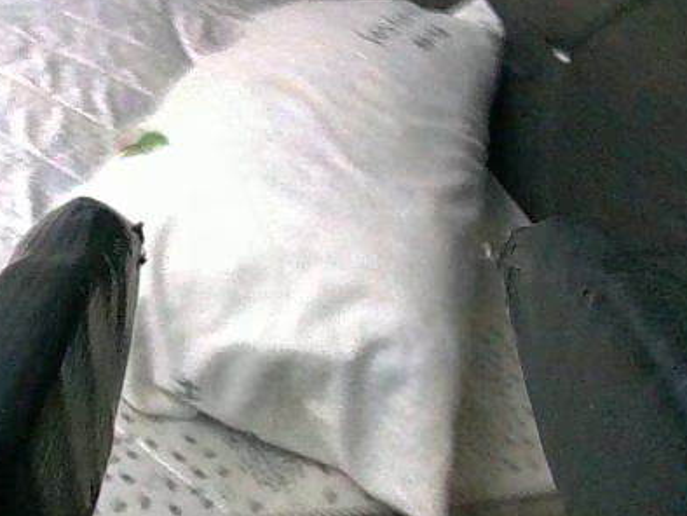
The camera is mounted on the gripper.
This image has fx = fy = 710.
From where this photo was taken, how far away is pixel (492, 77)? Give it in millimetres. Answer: Around 708 millimetres
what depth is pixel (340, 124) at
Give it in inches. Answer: Around 21.4 inches
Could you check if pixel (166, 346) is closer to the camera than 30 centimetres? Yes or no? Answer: No
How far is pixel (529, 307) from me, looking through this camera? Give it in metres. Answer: Around 0.102 metres
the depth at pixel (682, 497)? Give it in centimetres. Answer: Around 6.9 centimetres
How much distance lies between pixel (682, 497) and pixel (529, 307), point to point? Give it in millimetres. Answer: Around 36 millimetres
